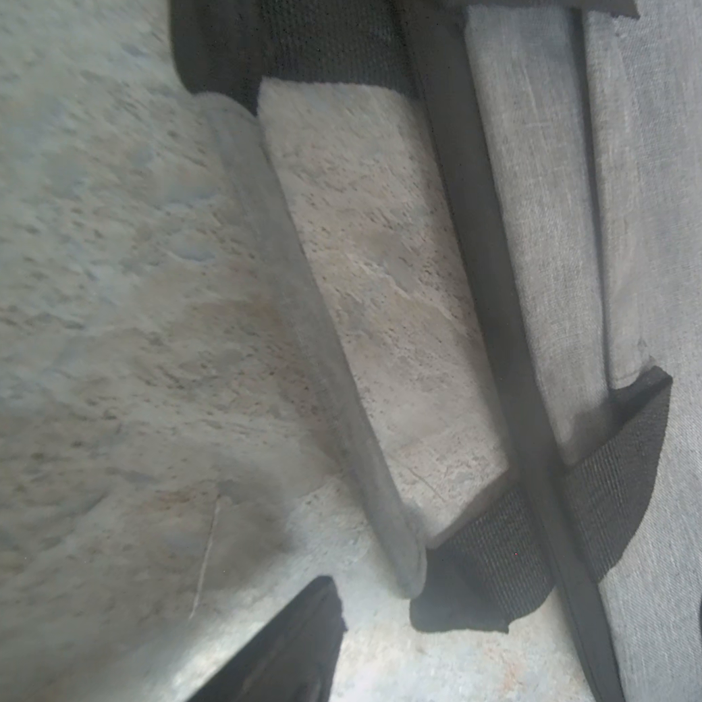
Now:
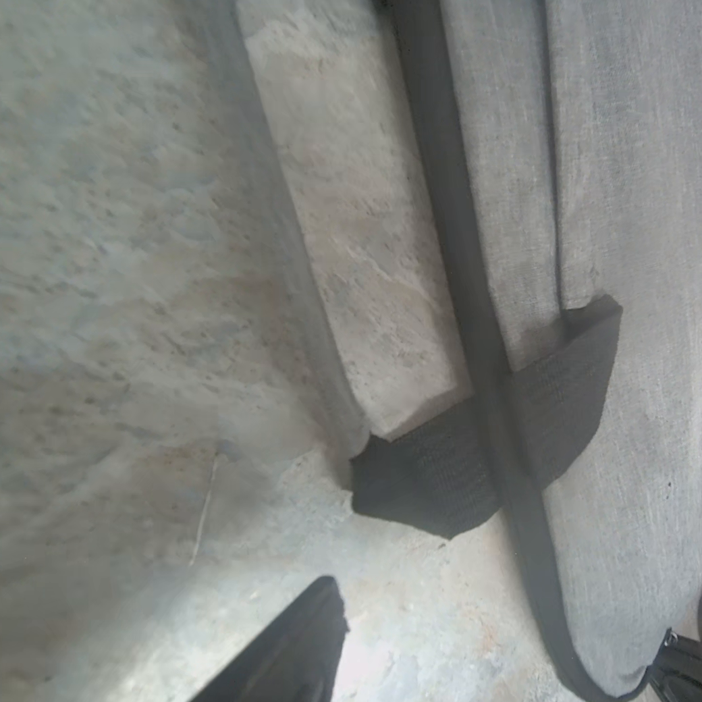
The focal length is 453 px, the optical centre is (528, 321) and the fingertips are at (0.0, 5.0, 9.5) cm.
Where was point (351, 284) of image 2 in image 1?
[366, 304]
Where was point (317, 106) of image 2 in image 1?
[329, 108]
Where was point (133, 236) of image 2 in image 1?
[125, 259]
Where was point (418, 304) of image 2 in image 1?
[438, 323]
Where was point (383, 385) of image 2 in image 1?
[401, 412]
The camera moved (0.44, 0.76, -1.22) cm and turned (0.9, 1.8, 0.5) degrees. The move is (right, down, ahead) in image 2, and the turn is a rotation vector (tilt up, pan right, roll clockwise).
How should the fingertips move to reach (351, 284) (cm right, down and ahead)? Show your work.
Same point in image 1: (366, 304)
Lens distortion: small
Without the rotation = (366, 304) rotated by (-0.9, -1.8, -0.5) degrees = (350, 312)
Shift in y = 312 - 284 = 28 px
Pixels from centre = 312 - 321 = -9 px
Depth = (focal length · move down - pixels from centre · move ahead) / shift = (453 · 0.76 - (-9) · (-1.22)) / 28 = (344.28 - 10.98) / 28 = 333.3 / 28 = 11.9 cm
Right of the camera = (x - centre x) · depth / focal length = (351 - 528) · 11.9 / 453 = -4.6 cm
Down from the camera = (y - centre y) · depth / focal length = (284 - 321) · 11.9 / 453 = -1.0 cm
From the fingertips = (right, down, depth) - fingertips = (-4.6, -1.0, 11.9) - (0.0, 5.0, 9.5) = (-4.6, -6.0, 2.4) cm
Is that point where the fingertips would close? no
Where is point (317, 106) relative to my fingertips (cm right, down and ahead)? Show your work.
Same point in image 1: (329, 108)
Lens distortion: small, but non-square pixels can throw off triangulation
Depth by eye ≈ 10.7 cm
Right of the camera ≈ -5.0 cm
Down from the camera ≈ -4.8 cm
From the fingertips = (right, down, depth) - fingertips = (-5.0, -4.8, 10.7) - (0.0, 5.0, 9.5) = (-5.0, -9.8, 1.2) cm
Is that point where the fingertips would close? no
